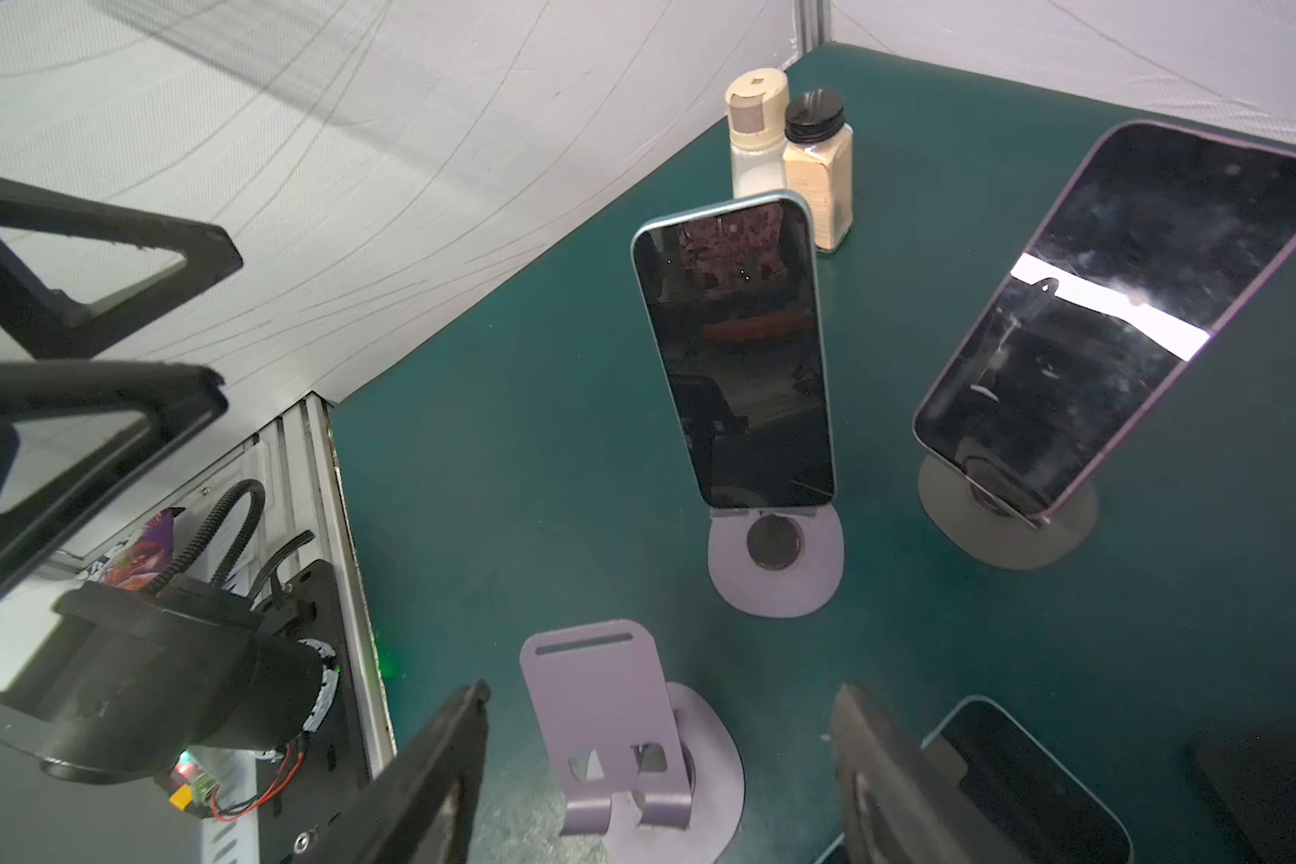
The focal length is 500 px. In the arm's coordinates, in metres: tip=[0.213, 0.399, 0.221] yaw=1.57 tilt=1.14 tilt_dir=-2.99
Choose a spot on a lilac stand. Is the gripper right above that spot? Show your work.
Lilac stand: at (783, 593)
Where the gripper would land: (775, 786)
Offset right in the picture ~ 0.018 m
Offset up in the picture ~ 0.088 m
Picture right, in the arm's axes = (cos(yaw), sin(yaw)) = (cos(1.57), sin(1.57)) = (0.001, 1.000)
Picture up, in the arm's axes = (-sin(yaw), cos(yaw)) = (-1.000, 0.001)
Move = offset right * picture right + offset up * picture up = 0.018 * (0.001, 1.000) + 0.088 * (-1.000, 0.001) = (-0.088, 0.018) m
Target = tip + move = (0.213, 0.399) + (-0.088, 0.018) = (0.125, 0.417) m
Distance to move = sqrt((-0.088)**2 + 0.018**2) = 0.090 m
Lined up (within 0.02 m)? 0.090 >= 0.02, so no
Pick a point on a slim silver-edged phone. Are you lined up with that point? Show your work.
Slim silver-edged phone: at (723, 263)
Where the gripper would land: (775, 786)
Offset right in the picture ~ 0.022 m, after correcting for the viewing angle (in raw pixels, the point is left of the landing spot)
Offset up in the picture ~ 0.149 m
Picture right, in the arm's axes = (cos(yaw), sin(yaw)) = (cos(1.57), sin(1.57)) = (0.001, 1.000)
Picture up, in the arm's axes = (-sin(yaw), cos(yaw)) = (-1.000, 0.001)
Move = offset right * picture right + offset up * picture up = 0.022 * (0.001, 1.000) + 0.149 * (-1.000, 0.001) = (-0.149, 0.022) m
Target = tip + move = (0.213, 0.399) + (-0.149, 0.022) = (0.064, 0.421) m
Distance to move = sqrt((-0.149)**2 + 0.022**2) = 0.151 m
Lined up (within 0.02 m)? 0.151 >= 0.02, so no
